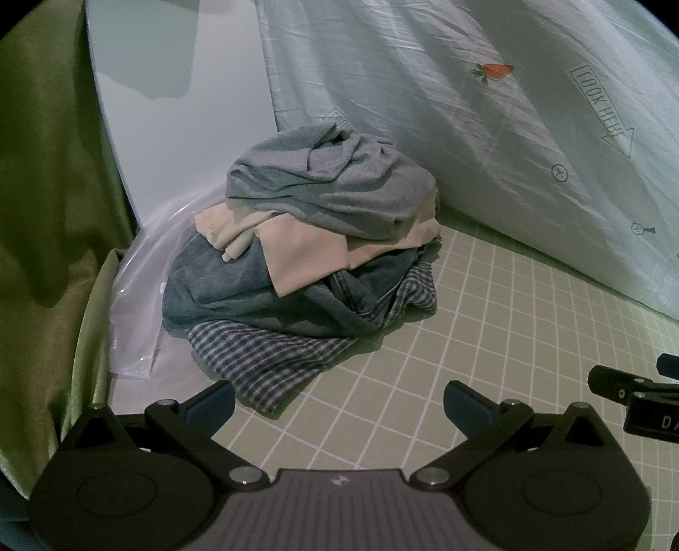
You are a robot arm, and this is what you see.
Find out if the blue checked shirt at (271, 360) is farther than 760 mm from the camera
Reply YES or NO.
NO.
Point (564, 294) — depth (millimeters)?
412 mm.
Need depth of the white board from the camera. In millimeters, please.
409 mm.
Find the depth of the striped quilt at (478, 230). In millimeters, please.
Can't see any striped quilt.
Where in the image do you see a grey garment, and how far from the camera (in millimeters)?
(339, 186), 363 mm
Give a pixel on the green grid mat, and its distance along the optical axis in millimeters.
(487, 339), 350 mm
